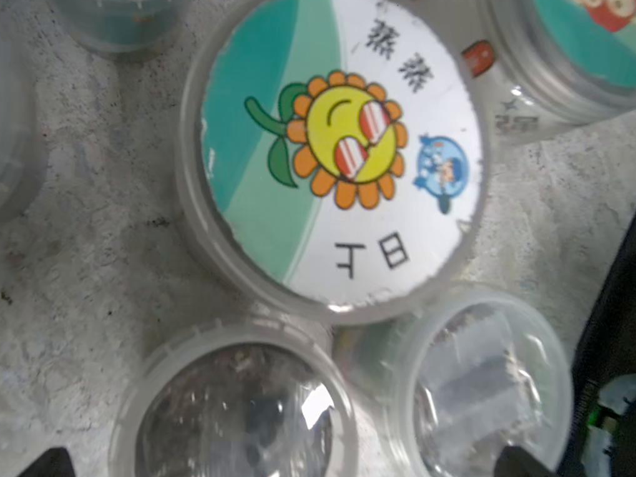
Operator: Work out how far the sunflower-sticker jar at <332, 140> is from the camera's viewpoint. Reply in plain English.
Robot: The sunflower-sticker jar at <332, 140> is at a depth of 10.4 centimeters.
Operator: What distance is pixel <16, 255> from the camera at? Reply in plain English.
Robot: The camera sees pixel <16, 255> at a depth of 14.8 centimeters.
Operator: Estimate the distance between the camera and pixel <195, 404>. Reply in plain English.
Robot: Pixel <195, 404> sits 11.6 centimeters from the camera.
Operator: Between the sunflower-sticker jar at <332, 140> and pixel <16, 255>, what's the distance? Reply in plain English.
Robot: The 3D distance between the sunflower-sticker jar at <332, 140> and pixel <16, 255> comes to 12.7 centimeters.
Operator: how far pixel <302, 394> from pixel <419, 13>
Reply in plain English.
Robot: The distance of pixel <302, 394> from pixel <419, 13> is about 10.6 centimeters.
Operator: Say whether pixel <547, 424> sits closer to the lens than pixel <419, 13> does.
Robot: No
